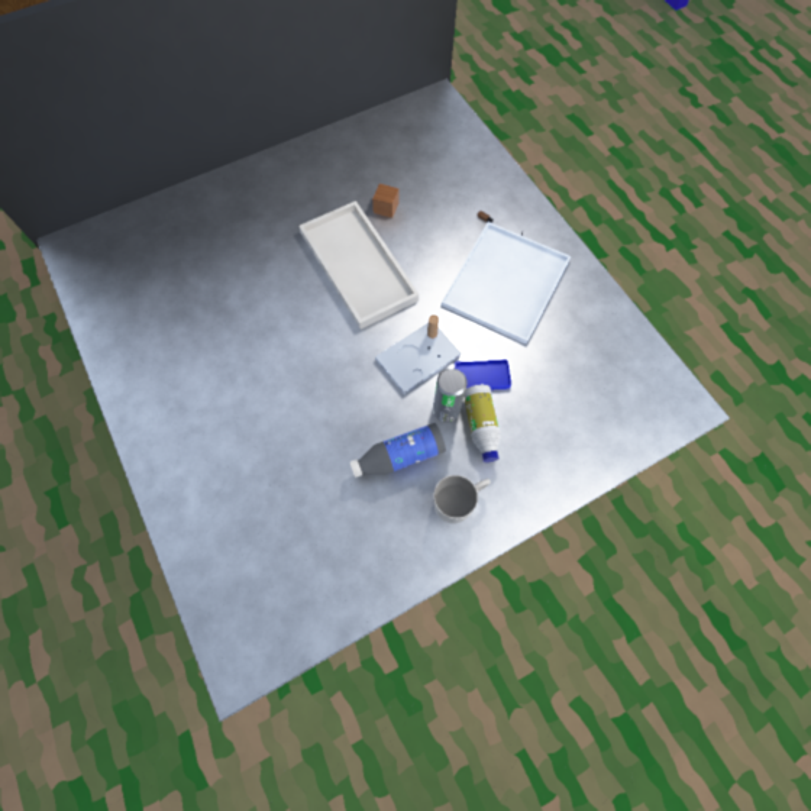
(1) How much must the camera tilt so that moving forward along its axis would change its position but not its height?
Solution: About 68°.
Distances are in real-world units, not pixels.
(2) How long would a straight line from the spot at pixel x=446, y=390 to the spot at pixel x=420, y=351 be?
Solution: About 0.19 meters.
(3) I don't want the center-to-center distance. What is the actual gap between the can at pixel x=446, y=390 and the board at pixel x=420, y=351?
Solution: About 0.05 meters.
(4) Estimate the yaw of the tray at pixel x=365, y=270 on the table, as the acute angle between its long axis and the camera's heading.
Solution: About 31°.
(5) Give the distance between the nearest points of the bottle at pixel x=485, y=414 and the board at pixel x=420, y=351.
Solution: About 0.07 meters.
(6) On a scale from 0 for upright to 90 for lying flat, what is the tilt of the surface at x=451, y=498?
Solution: About 90°.
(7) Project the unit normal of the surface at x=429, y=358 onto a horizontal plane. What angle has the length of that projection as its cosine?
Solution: About 89°.
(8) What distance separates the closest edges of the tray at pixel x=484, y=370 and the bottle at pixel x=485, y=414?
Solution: About 0.01 meters.
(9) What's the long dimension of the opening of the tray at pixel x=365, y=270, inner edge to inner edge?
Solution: About 0.27 meters.
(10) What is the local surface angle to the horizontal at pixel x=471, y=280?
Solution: About 0°.
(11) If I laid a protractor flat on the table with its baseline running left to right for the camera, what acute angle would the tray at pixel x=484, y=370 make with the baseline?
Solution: About 3°.
